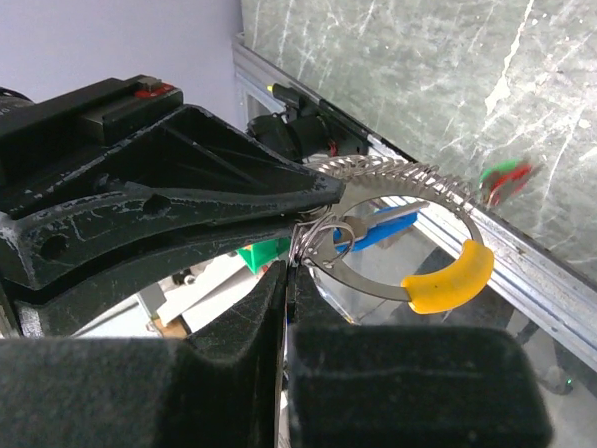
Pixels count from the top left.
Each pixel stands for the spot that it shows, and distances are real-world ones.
The direct distance between the spot at column 248, row 298 and the spot at column 586, row 88 works out to 354 mm.
The direct distance between the spot at column 1, row 167 and the spot at column 251, row 260 works out to 939 mm.
The direct distance between the spot at column 0, row 113 and the spot at column 506, row 231 works out to 458 mm.
The distance between the camera and the spot at column 251, row 260 comes out to 1041 mm.
Between the spot at column 506, row 231 and the spot at column 586, row 88, the lens is nearest to the spot at column 586, row 88.
Of the spot at column 0, row 113 and the spot at column 1, row 167, the camera is farther from the spot at column 0, row 113.
Between the spot at column 248, row 298 and the spot at column 294, row 156, the nearer to the camera turns out to be the spot at column 248, row 298.
